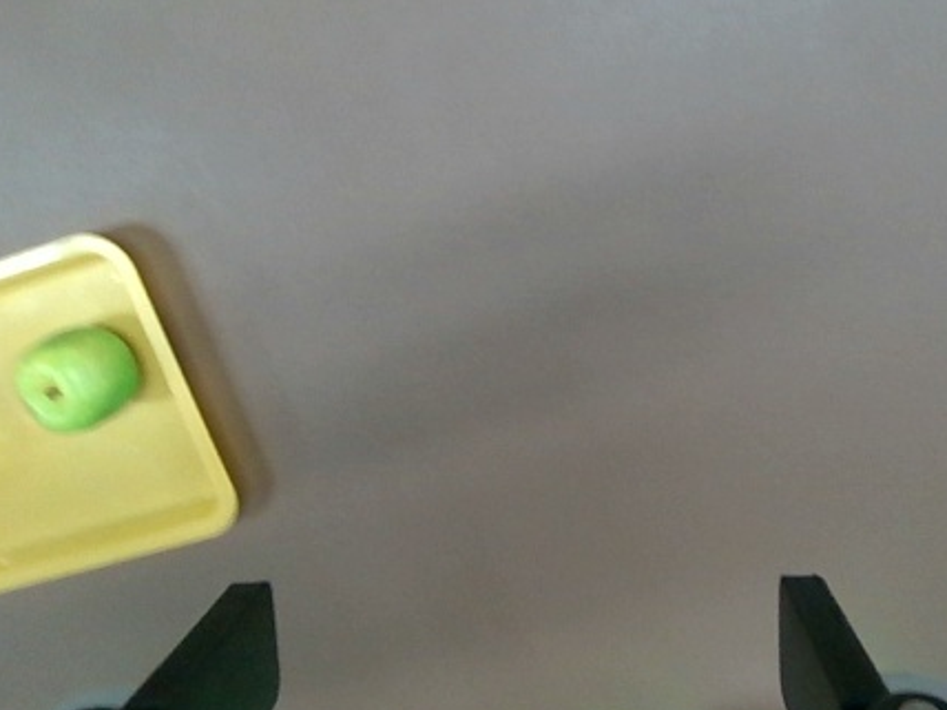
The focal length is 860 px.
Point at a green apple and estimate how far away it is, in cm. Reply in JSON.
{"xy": [80, 377], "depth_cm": 63.6}
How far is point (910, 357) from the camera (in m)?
0.648
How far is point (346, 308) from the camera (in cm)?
67.4
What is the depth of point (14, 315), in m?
0.692
